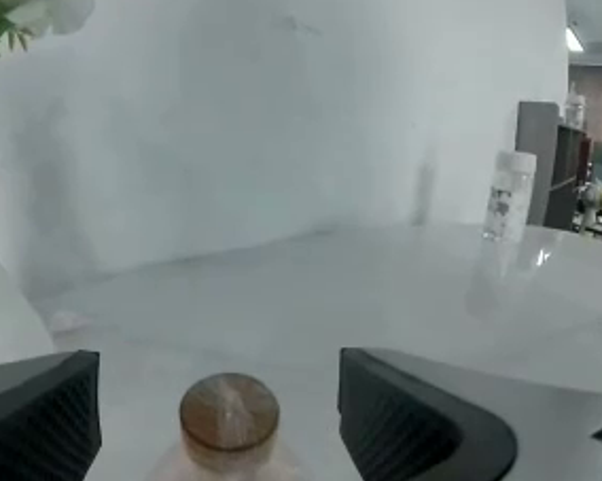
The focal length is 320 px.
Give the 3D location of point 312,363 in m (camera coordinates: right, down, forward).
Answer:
(0.012, 0.103, 0.268)

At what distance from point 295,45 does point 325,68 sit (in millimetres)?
63

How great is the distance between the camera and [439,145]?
2.288ft

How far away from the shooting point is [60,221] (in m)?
0.289

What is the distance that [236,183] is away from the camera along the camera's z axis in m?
0.413

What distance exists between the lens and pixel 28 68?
21.7cm

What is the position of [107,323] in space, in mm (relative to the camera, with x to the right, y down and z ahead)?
(-177, 84, 264)

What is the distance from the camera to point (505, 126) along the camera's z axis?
3.043ft

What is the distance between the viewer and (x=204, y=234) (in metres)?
0.407

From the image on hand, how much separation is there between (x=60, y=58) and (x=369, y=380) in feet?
1.227

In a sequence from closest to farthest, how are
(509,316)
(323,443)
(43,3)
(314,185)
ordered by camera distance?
(43,3) < (323,443) < (509,316) < (314,185)

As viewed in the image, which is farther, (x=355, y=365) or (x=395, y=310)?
(x=395, y=310)

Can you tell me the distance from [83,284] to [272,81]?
0.356 metres

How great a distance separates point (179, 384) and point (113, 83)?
0.307 m

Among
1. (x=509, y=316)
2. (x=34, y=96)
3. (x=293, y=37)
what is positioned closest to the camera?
(x=34, y=96)

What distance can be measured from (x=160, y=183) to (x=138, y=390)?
0.771 ft

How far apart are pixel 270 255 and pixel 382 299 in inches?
6.27

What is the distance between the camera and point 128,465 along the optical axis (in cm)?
15.6

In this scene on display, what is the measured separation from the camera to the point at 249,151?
1.343ft

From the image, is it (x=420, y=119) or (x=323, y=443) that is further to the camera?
(x=420, y=119)

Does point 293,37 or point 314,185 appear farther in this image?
point 314,185

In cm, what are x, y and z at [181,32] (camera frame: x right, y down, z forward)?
(-13.0, -24.1, 30.4)

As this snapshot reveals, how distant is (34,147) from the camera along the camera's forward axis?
24.8 cm
